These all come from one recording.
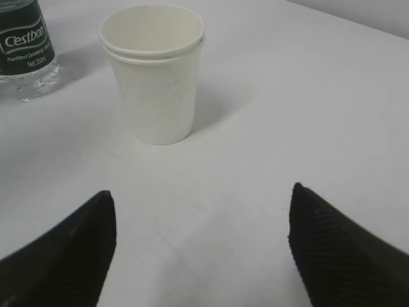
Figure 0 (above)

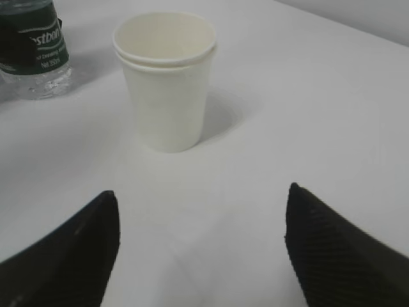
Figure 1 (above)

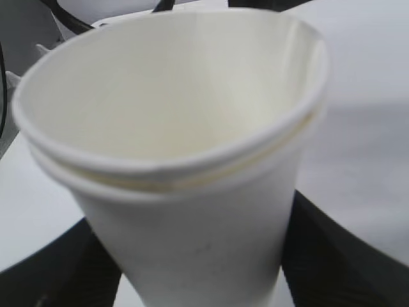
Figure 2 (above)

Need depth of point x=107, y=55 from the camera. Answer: 3.8 inches.
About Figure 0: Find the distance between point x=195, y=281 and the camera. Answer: 6.9 inches.
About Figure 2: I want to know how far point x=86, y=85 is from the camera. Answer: 3.7 inches.
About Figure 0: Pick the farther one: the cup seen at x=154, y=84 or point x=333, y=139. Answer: Point x=333, y=139.
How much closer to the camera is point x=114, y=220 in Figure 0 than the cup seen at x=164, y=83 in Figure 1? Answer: 3.3 inches.
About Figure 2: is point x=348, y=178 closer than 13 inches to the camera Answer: Yep.
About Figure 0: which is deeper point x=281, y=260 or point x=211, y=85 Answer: Point x=211, y=85.
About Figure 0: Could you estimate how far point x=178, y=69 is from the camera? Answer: 8.0 inches.
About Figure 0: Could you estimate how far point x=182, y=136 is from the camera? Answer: 10.1 inches.
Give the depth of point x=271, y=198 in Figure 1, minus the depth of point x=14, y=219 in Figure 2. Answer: -1.6 inches.
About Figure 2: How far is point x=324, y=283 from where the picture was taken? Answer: 3.1 inches.
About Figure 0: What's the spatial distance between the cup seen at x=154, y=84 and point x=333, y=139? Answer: 6.2 inches.
